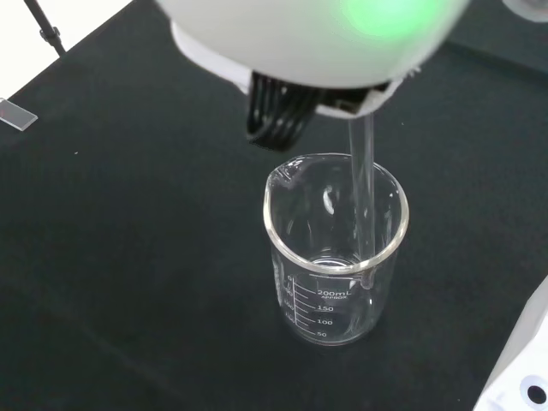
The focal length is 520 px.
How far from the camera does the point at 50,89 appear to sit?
46.2 centimetres

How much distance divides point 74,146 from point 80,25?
79.0 cm

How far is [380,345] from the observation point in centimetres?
31.2

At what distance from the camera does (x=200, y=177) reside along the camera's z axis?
0.394 m

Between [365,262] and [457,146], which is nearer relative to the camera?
[365,262]

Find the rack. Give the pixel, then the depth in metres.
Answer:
(525, 384), 0.291 metres

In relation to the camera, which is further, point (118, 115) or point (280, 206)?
point (118, 115)

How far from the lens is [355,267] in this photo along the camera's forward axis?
23.2 centimetres

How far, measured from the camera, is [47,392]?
307 mm

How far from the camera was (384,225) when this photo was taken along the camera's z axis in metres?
0.267

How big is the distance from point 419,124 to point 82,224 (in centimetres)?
26.5

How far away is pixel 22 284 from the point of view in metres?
0.350

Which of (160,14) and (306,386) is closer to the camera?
(306,386)

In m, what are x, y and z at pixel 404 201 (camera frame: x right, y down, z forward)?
(0.061, -0.002, 0.249)

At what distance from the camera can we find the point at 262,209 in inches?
14.74

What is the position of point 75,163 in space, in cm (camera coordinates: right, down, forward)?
(-15.6, -3.3, 41.0)

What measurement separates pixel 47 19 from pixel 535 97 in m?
0.949

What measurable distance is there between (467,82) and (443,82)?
0.061 feet
